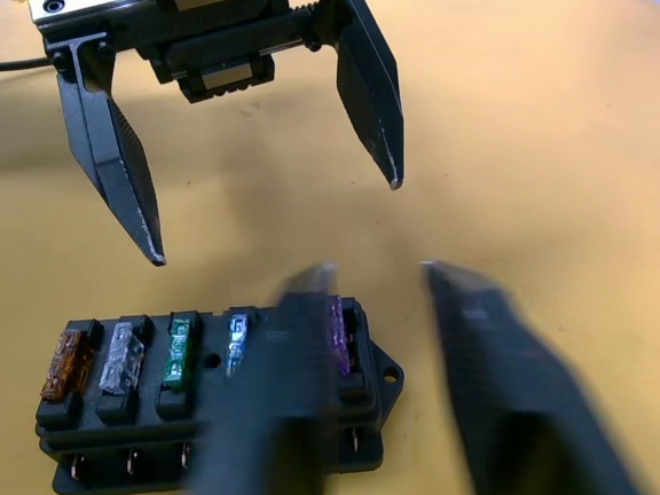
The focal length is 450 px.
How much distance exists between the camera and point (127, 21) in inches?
5.80

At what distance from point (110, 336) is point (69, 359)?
1.3cm

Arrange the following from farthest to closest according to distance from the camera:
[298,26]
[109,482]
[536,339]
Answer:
[298,26] → [109,482] → [536,339]

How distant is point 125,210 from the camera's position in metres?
0.130

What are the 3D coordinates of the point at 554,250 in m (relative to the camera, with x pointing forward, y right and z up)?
(0.180, 0.091, -0.001)

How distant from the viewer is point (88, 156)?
131 millimetres

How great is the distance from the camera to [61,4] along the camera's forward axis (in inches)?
5.61

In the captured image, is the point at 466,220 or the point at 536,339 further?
the point at 466,220

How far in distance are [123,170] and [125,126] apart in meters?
0.020

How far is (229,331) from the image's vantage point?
127 mm

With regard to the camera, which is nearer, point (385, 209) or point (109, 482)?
point (109, 482)

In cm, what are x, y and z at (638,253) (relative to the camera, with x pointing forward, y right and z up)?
(17.7, 12.4, -0.3)

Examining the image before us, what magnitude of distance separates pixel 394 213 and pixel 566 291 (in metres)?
0.074

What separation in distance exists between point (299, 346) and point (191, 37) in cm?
13.3

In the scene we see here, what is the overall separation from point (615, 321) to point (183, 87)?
0.184 m

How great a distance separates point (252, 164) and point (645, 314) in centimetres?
17.6

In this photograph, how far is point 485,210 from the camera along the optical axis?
0.637ft

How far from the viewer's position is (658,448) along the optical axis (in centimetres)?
13.1

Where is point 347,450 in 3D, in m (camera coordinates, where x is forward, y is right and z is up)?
(0.124, 0.005, -0.056)

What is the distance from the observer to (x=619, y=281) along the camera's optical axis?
0.555 ft

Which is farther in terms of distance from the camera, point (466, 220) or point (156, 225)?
point (466, 220)

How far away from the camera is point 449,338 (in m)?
0.083

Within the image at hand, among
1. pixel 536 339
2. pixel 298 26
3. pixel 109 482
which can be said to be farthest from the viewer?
pixel 298 26
